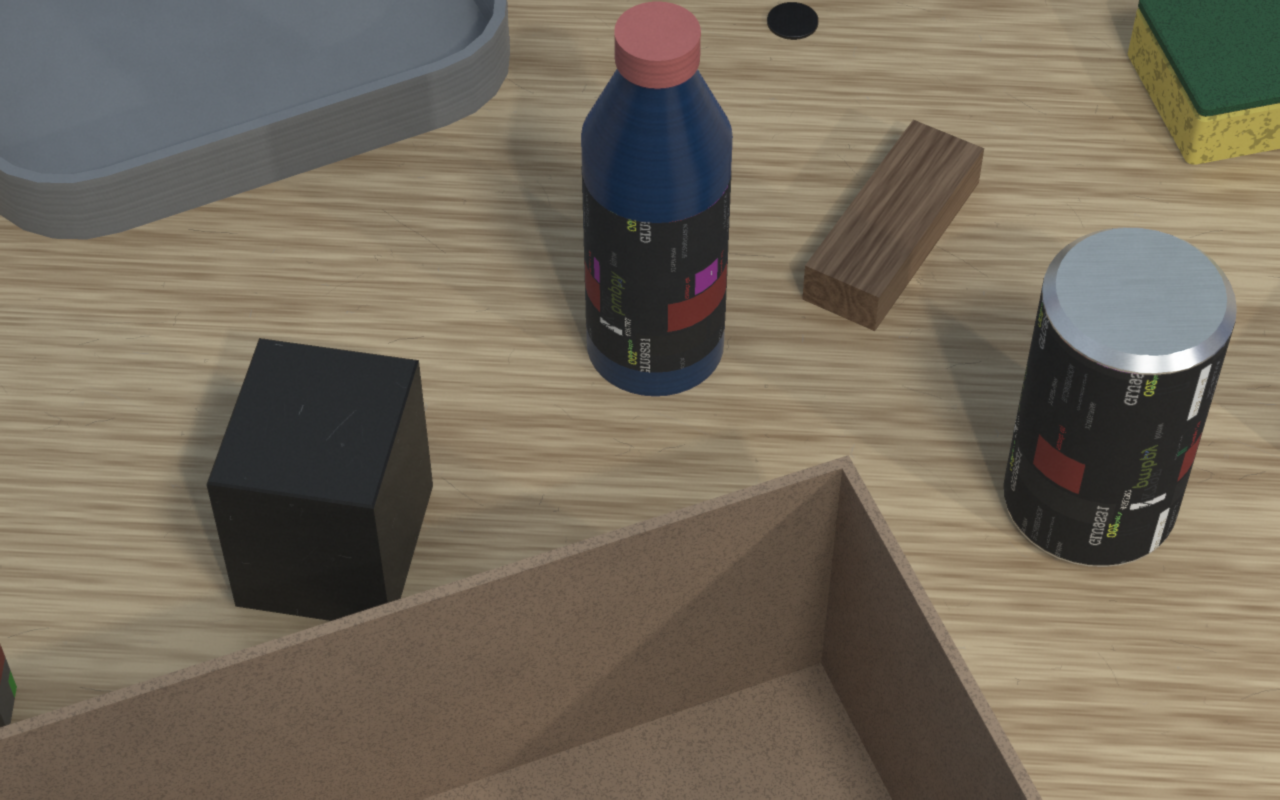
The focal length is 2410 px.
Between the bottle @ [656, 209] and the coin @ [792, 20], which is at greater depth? The coin.
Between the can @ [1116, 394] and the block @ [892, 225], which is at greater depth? The block.
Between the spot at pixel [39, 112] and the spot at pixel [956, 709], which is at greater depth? The spot at pixel [39, 112].
